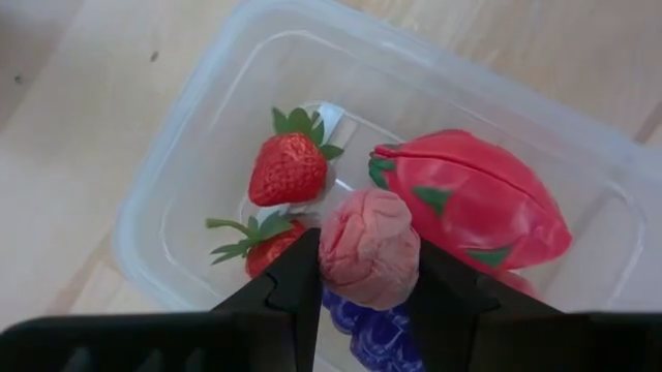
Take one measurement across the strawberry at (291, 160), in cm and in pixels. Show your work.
True size ≈ 2.9 cm
Opposite edges: (261, 150), (326, 172)
Size in pixels = √((326 − 261)² + (172 − 150)²) = 69 px
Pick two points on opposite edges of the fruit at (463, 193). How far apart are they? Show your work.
True size ≈ 7.2 cm
Opposite edges: (382, 146), (563, 251)
Size in pixels = √((563 − 382)² + (251 − 146)²) = 209 px
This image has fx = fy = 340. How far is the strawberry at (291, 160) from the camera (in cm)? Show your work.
Depth = focal length × true size ÷ size in pixels = 340 × 2.9 ÷ 69 = 14.3 cm
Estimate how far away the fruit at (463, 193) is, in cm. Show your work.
Depth = focal length × true size ÷ size in pixels = 340 × 7.2 ÷ 209 = 11.7 cm
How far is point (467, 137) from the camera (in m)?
0.120
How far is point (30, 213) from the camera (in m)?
0.182
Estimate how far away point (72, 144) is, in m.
0.182
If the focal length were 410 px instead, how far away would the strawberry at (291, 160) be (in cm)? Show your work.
Depth = focal length × true size ÷ size in pixels = 410 × 2.9 ÷ 69 = 17.2 cm
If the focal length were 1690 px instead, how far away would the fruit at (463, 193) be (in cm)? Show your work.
Depth = focal length × true size ÷ size in pixels = 1690 × 7.2 ÷ 209 = 58.2 cm
